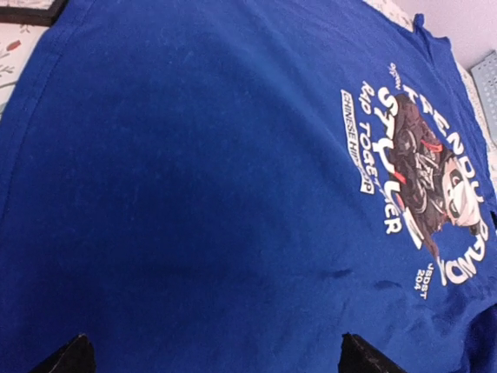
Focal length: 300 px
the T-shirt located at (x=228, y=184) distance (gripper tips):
8.9 centimetres
